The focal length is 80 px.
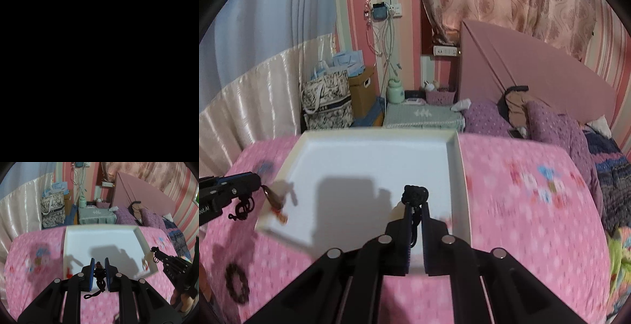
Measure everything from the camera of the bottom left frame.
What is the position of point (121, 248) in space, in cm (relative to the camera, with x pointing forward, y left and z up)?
(29.7, -9.0, -2.7)

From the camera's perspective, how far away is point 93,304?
16.9 cm

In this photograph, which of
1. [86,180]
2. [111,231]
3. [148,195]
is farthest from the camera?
[148,195]

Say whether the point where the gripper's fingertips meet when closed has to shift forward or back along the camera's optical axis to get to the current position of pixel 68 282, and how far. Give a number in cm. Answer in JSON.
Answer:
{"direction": "back", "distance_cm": 6.3}

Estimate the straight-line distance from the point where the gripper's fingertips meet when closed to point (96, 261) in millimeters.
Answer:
125

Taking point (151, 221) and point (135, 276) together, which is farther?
point (151, 221)

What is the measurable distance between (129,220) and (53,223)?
0.857m

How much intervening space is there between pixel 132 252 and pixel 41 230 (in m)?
0.424

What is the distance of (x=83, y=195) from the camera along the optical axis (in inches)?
35.40

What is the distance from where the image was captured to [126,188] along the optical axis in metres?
0.819

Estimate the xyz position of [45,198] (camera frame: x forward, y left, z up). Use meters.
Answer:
(0.450, 0.456, 0.364)

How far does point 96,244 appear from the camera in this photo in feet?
0.948

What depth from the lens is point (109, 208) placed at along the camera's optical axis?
103.1 centimetres

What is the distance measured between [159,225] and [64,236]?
1104 millimetres

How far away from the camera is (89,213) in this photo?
2.972 feet

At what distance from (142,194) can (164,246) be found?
0.991 metres

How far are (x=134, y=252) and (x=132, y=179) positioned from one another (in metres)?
1.049

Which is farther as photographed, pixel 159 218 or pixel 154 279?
pixel 159 218

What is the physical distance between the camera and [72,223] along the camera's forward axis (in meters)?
0.769

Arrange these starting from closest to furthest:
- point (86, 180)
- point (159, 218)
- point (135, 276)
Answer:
1. point (135, 276)
2. point (86, 180)
3. point (159, 218)

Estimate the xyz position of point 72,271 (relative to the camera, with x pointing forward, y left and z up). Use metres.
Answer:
(0.217, 0.085, -0.094)

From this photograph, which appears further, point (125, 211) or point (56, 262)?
point (125, 211)

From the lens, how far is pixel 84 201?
91.6 cm

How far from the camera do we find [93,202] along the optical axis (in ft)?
3.337

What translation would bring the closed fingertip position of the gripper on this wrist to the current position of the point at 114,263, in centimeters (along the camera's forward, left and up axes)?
(12.6, -5.2, -4.1)

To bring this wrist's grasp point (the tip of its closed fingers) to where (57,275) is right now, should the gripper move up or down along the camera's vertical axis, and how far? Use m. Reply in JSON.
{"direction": "down", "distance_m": 0.071}

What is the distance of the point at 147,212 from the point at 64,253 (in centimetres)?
107.6
